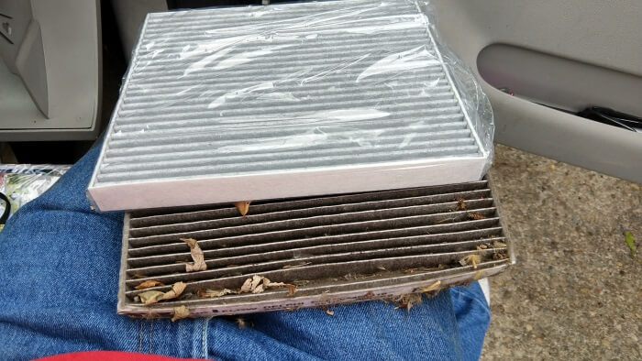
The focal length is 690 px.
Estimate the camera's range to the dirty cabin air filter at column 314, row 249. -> 38.5 centimetres from the camera.
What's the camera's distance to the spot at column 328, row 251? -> The camera is 38.7 centimetres from the spot at column 328, row 251.
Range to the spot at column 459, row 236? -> It's 39.3 centimetres away.
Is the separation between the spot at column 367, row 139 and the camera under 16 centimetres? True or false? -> false
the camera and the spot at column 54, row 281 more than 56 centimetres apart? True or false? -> false
